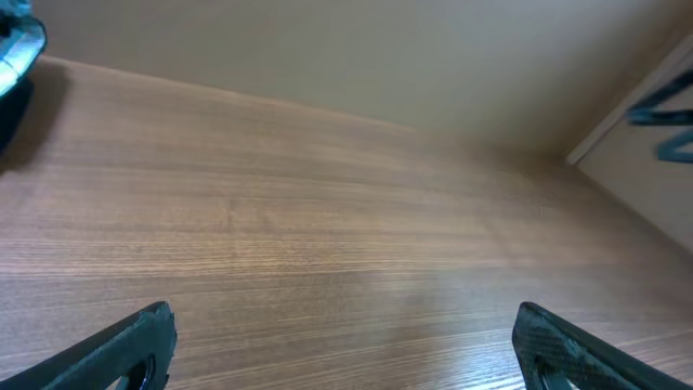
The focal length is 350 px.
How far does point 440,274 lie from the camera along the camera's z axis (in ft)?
1.314

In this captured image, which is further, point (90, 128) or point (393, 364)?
point (90, 128)

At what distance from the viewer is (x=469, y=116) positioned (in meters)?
0.779

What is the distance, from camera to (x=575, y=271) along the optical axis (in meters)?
0.517

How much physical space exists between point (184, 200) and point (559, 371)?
345mm

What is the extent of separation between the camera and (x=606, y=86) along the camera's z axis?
842mm

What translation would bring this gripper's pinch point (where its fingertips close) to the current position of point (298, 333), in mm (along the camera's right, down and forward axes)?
(-39, 76, 185)

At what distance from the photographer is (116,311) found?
0.243 m

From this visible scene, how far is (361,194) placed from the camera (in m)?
0.475

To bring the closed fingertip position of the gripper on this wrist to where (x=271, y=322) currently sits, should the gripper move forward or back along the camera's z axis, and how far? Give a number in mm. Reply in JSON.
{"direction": "forward", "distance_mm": 184}

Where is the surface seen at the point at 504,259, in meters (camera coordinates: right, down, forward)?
(0.212, 0.086, 0.474)

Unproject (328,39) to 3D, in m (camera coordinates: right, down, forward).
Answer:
(-0.031, -0.255, 0.572)

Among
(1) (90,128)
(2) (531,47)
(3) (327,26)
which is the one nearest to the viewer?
(1) (90,128)

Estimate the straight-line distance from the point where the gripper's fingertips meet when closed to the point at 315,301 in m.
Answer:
0.225

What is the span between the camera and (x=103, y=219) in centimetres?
30.0

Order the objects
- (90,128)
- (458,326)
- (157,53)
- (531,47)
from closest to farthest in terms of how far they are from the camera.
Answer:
1. (458,326)
2. (90,128)
3. (157,53)
4. (531,47)

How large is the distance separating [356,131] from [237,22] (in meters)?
0.256

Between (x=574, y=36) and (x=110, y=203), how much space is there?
2.815 feet

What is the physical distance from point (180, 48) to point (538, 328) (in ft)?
1.890

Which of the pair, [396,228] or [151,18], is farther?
[151,18]

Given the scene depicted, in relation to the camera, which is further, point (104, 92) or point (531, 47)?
point (531, 47)

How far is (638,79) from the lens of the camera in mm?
861

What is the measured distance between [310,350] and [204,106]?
0.389 meters

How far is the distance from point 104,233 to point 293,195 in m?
0.193

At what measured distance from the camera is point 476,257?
17.83 inches

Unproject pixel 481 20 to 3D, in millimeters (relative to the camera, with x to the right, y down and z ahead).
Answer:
(241, -317, 629)

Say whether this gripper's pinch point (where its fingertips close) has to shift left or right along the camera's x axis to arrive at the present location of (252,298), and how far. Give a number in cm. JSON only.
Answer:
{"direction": "left", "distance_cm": 7.8}
